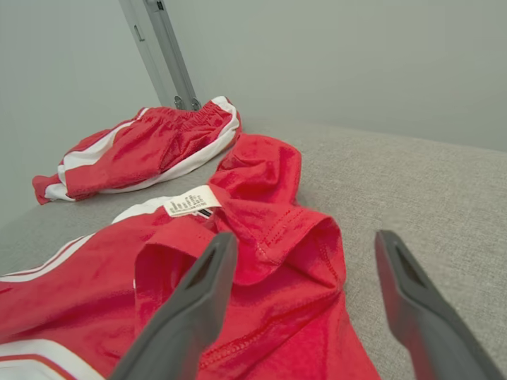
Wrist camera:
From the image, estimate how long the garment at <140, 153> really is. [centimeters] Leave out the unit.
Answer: 26.6
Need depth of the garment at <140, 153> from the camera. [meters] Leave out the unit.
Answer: 0.371
